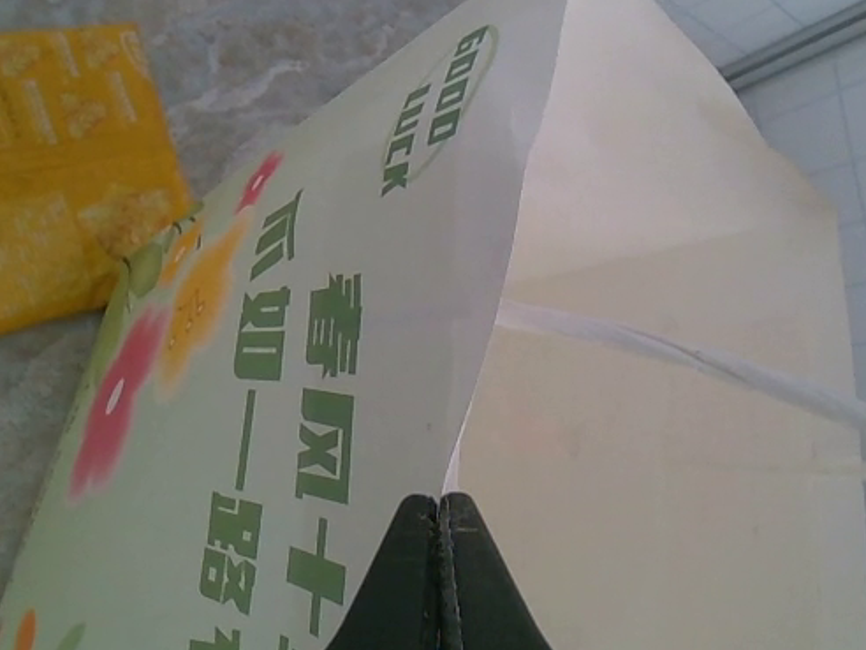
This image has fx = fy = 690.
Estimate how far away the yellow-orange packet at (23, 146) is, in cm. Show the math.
Actual span ≈ 12.9 cm
Endpoints: (18, 32), (33, 323)
Span in pixels = √((33 − 18)² + (323 − 32)²) = 291 px
Depth = focal length × actual span ÷ span in pixels = 690 × 12.9 ÷ 291 = 30.6 cm
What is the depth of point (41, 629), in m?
0.199
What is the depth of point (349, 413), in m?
0.120
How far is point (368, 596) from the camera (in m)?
0.067
